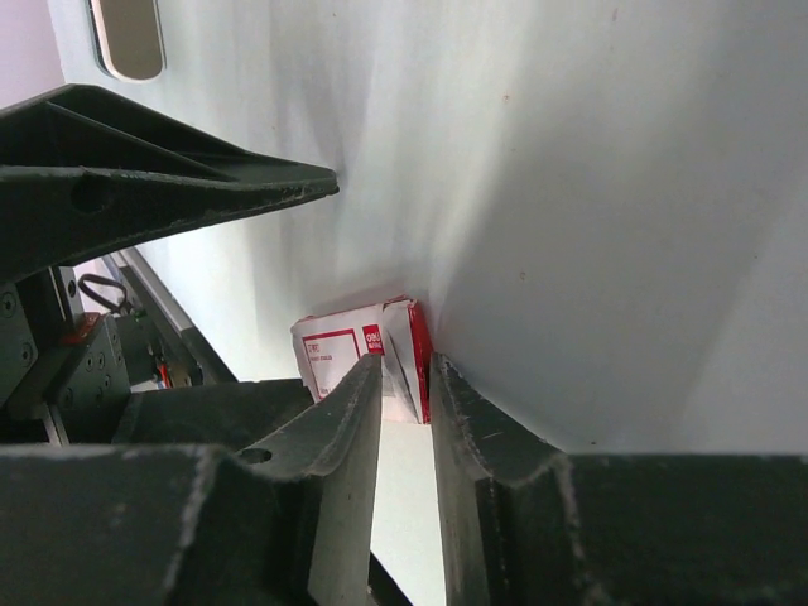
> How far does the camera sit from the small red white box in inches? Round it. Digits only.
7
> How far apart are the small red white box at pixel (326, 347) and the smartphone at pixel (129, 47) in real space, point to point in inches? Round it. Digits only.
8
